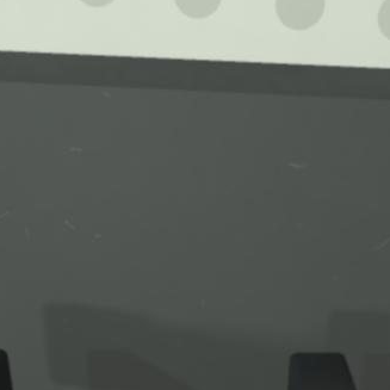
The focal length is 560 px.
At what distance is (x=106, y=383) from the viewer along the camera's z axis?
4.10 inches

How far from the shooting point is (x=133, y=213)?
93mm

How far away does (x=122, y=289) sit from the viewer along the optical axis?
0.097 m

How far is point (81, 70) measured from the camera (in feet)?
0.319

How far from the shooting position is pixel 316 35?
123 mm

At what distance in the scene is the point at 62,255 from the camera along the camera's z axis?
9.6 cm
